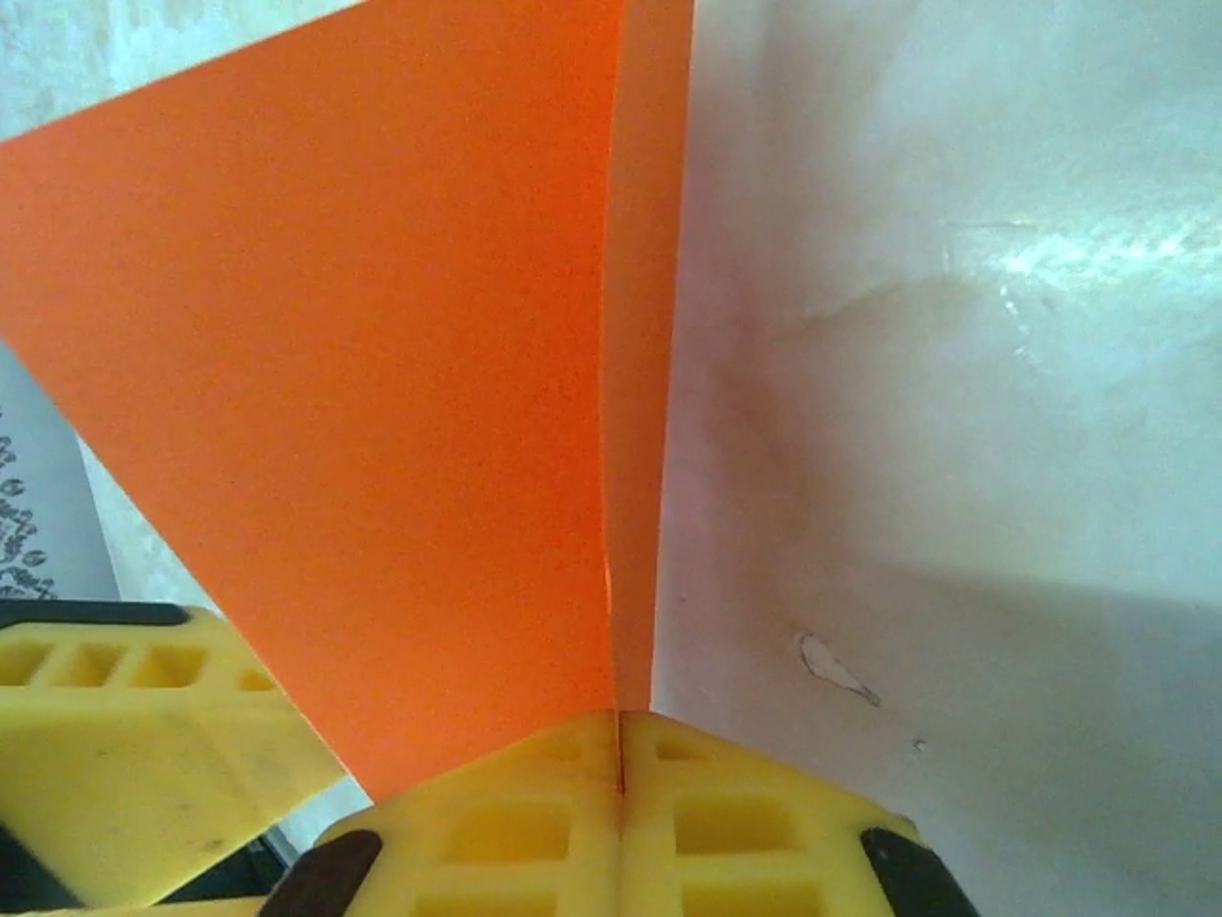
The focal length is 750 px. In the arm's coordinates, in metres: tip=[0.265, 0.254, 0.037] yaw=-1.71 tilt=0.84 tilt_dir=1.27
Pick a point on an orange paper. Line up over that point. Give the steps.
Orange paper: pixel (401, 486)
Spot straight below the gripper: (750, 666)
Error right in the picture ≈ -0.029 m
Error up in the picture ≈ 0.029 m
Picture right, in the arm's axes = (cos(yaw), sin(yaw)) = (cos(-1.71), sin(-1.71)) = (-0.139, -0.990)
Picture up, in the arm's axes = (-sin(yaw), cos(yaw)) = (0.990, -0.139)
Move = error right · picture right + error up · picture up = -0.029 · (-0.139, -0.990) + 0.029 · (0.990, -0.139) = (0.033, 0.025) m
New position = tip + move = (0.265, 0.254) + (0.033, 0.025) = (0.298, 0.279) m
Length of the move = √(0.033² + 0.025²) = 0.041 m
Lined up to begin with (within 0.02 m)? 0.041 ≥ 0.02, so no
